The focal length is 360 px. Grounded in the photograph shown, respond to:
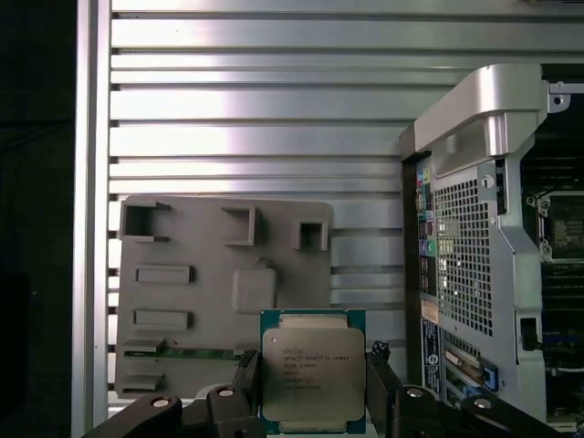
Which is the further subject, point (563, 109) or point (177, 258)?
point (177, 258)

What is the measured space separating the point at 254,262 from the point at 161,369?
14.6 cm

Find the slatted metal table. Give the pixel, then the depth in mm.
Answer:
[275,109], 390 mm

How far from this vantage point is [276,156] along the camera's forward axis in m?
0.39

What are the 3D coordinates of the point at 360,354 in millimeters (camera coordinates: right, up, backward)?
(29, -54, -150)

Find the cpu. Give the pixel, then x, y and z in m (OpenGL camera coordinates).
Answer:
(312, 374), at (0.009, -0.062, -0.148)

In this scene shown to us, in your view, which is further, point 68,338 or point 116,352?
point 68,338

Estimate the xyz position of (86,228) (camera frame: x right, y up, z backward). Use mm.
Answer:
(-217, -5, -381)

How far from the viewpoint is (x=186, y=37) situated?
1.284 feet

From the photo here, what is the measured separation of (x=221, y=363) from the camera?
1.219ft

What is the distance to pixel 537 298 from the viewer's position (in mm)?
218

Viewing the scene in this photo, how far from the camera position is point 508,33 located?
0.40m

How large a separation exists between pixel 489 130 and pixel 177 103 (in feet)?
1.00

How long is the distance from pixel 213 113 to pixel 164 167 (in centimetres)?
7.8

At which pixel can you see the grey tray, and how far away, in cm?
(183, 302), 37.4 cm

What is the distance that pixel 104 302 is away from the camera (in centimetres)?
37.9

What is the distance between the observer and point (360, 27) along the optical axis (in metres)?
0.40

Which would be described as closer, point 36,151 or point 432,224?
point 432,224

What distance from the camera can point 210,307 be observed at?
14.77 inches

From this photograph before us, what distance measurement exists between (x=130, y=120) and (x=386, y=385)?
37.6cm
